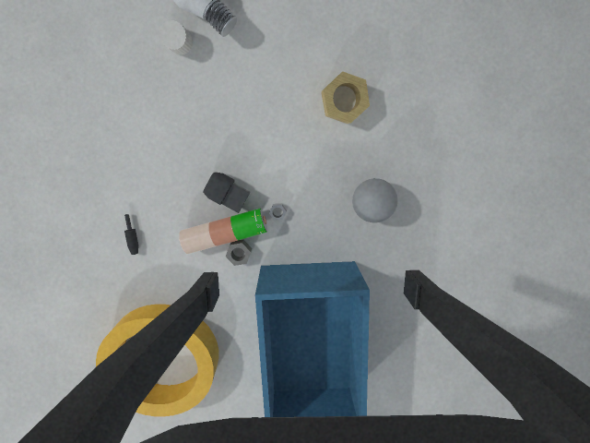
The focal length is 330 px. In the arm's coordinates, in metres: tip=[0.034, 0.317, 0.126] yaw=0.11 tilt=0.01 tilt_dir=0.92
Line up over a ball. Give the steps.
Ball: pixel (374, 200)
Going straight down, the gripper lands at: (301, 219)
Gap right in the image ≈ 0.054 m
Gap up in the image ≈ 0.024 m
Image right, in the arm's axes = (cos(yaw), sin(yaw)) = (cos(0.11), sin(0.11)) = (0.994, 0.110)
Image up, in the arm's axes = (-sin(yaw), cos(yaw)) = (-0.110, 0.994)
Move = gap right × image right + gap up × image up = 0.054 × (0.994, 0.110) + 0.024 × (-0.110, 0.994) = (0.051, 0.030) m
Target = tip + move = (0.034, 0.317) + (0.051, 0.030) = (0.085, 0.347) m
Length of the move = √(0.051² + 0.030²) = 0.059 m
Already lined up (within 0.02 m)? 0.059 ≥ 0.02, so no
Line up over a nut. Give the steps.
Nut: pixel (275, 216)
Going straight down, the gripper lands at: (301, 219)
Gap right in the image ≈ -0.023 m
Gap up in the image ≈ 0.005 m
Image right, in the arm's axes = (cos(yaw), sin(yaw)) = (cos(0.11), sin(0.11)) = (0.994, 0.110)
Image up, in the arm's axes = (-sin(yaw), cos(yaw)) = (-0.110, 0.994)
Move = gap right × image right + gap up × image up = -0.023 × (0.994, 0.110) + 0.005 × (-0.110, 0.994) = (-0.023, 0.002) m
Target = tip + move = (0.034, 0.317) + (-0.023, 0.002) = (0.011, 0.319) m
Length of the move = √((-0.023)² + 0.002²) = 0.023 m
Already lined up (within 0.02 m)? 0.023 ≥ 0.02, so no
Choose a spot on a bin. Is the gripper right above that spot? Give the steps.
Bin: pixel (313, 339)
Going straight down, the gripper lands at: (301, 219)
Gap right in the image ≈ 0.012 m
Gap up in the image ≈ -0.117 m
Image right, in the arm's axes = (cos(yaw), sin(yaw)) = (cos(0.11), sin(0.11)) = (0.994, 0.110)
Image up, in the arm's axes = (-sin(yaw), cos(yaw)) = (-0.110, 0.994)
Move = gap right × image right + gap up × image up = 0.012 × (0.994, 0.110) + (-0.117) × (-0.110, 0.994) = (0.025, -0.115) m
Target = tip + move = (0.034, 0.317) + (0.025, -0.115) = (0.059, 0.202) m
Length of the move = √(0.025² + (-0.115)²) = 0.118 m
Lined up (within 0.02 m)? 0.118 ≥ 0.02, so no
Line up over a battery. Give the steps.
Battery: pixel (223, 231)
Going straight down, the gripper lands at: (301, 219)
Gap right in the image ≈ -0.064 m
Gap up in the image ≈ -0.003 m
Image right, in the arm's axes = (cos(yaw), sin(yaw)) = (cos(0.11), sin(0.11)) = (0.994, 0.110)
Image up, in the arm's axes = (-sin(yaw), cos(yaw)) = (-0.110, 0.994)
Move = gap right × image right + gap up × image up = -0.064 × (0.994, 0.110) + (-0.003) × (-0.110, 0.994) = (-0.063, -0.010) m
Target = tip + move = (0.034, 0.317) + (-0.063, -0.010) = (-0.029, 0.307) m
Length of the move = √((-0.063)² + (-0.010)²) = 0.064 m
Already lined up (within 0.02 m)? 0.064 ≥ 0.02, so no
